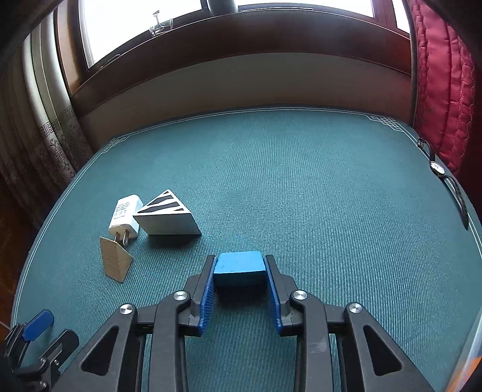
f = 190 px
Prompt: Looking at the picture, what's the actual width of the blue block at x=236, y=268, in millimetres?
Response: About 30 millimetres

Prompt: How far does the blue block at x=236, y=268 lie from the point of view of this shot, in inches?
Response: About 4 inches

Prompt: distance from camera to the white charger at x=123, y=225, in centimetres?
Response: About 15 centimetres

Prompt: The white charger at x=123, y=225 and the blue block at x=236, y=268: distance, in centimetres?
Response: About 12 centimetres

